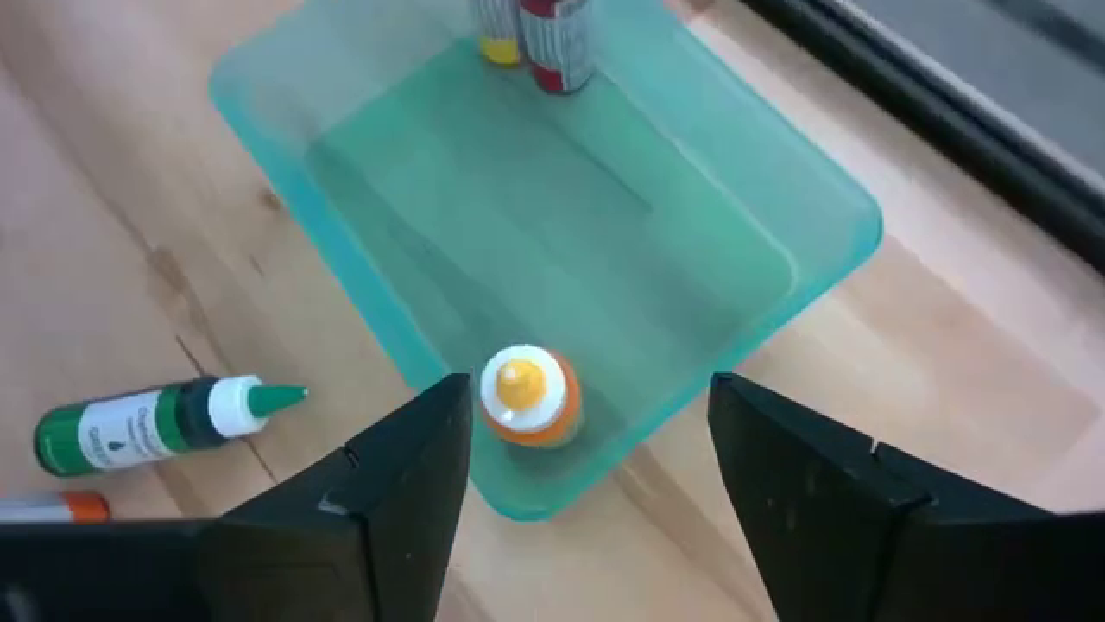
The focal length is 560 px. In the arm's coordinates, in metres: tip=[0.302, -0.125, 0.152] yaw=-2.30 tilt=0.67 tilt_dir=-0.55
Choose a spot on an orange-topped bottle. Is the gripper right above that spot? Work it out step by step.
Orange-topped bottle: pixel (527, 379)
Where the gripper would land: (624, 451)
Gap right in the image ~ -0.027 m
Gap up in the image ~ 0.016 m
Image right, in the arm's axes = (cos(yaw), sin(yaw)) = (cos(-2.30), sin(-2.30)) = (-0.666, -0.746)
Image up, in the arm's axes = (-sin(yaw), cos(yaw)) = (0.746, -0.666)
Move = gap right * image right + gap up * image up = -0.027 * (-0.666, -0.746) + 0.016 * (0.746, -0.666) = (0.030, 0.009) m
Target = tip + move = (0.302, -0.125) + (0.030, 0.009) = (0.332, -0.116) m
Distance to move = sqrt(0.030**2 + 0.009**2) = 0.031 m
Lined up (within 0.02 m)? 0.031 >= 0.02, so no
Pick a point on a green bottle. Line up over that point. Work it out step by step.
Green bottle: pixel (116, 432)
Where the gripper would land: (624, 451)
Gap right in the image ~ -0.228 m
Gap up in the image ~ 0.007 m
Image right, in the arm's axes = (cos(yaw), sin(yaw)) = (cos(-2.30), sin(-2.30)) = (-0.666, -0.746)
Image up, in the arm's axes = (-sin(yaw), cos(yaw)) = (0.746, -0.666)
Move = gap right * image right + gap up * image up = -0.228 * (-0.666, -0.746) + 0.007 * (0.746, -0.666) = (0.157, 0.165) m
Target = tip + move = (0.302, -0.125) + (0.157, 0.165) = (0.459, 0.040) m
Distance to move = sqrt(0.157**2 + 0.165**2) = 0.228 m
Lined up already (within 0.02 m)? 0.228 >= 0.02, so no
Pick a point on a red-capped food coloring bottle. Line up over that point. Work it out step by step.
Red-capped food coloring bottle: pixel (570, 75)
Where the gripper would land: (624, 451)
Gap right in the image ~ -0.020 m
Gap up in the image ~ 0.192 m
Image right, in the arm's axes = (cos(yaw), sin(yaw)) = (cos(-2.30), sin(-2.30)) = (-0.666, -0.746)
Image up, in the arm's axes = (-sin(yaw), cos(yaw)) = (0.746, -0.666)
Move = gap right * image right + gap up * image up = -0.020 * (-0.666, -0.746) + 0.192 * (0.746, -0.666) = (0.157, -0.113) m
Target = tip + move = (0.302, -0.125) + (0.157, -0.113) = (0.459, -0.238) m
Distance to move = sqrt(0.157**2 + (-0.113)**2) = 0.193 m
Lined up already (within 0.02 m)? 0.193 >= 0.02, so no
